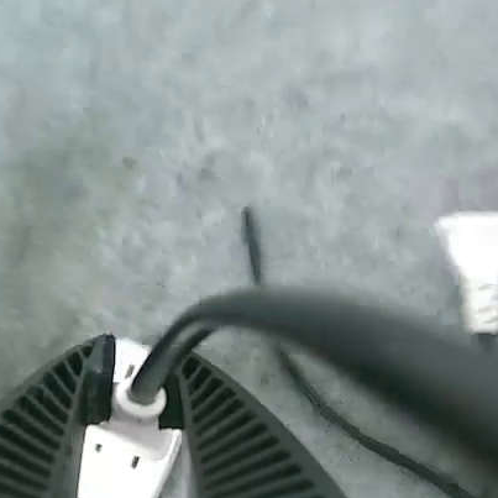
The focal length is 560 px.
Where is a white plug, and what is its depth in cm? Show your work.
Pixel: (478, 240)
Edge pixels: (480, 213), (480, 333)
Size in the image = 333 - 213 = 120 px
Real size ~ 3.9 cm
Distance = focal length * real size / size in the image = 560 * 3.9 / 120 = 18.2 cm
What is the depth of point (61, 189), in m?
0.22
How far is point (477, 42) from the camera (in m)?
0.21
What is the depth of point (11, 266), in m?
0.21
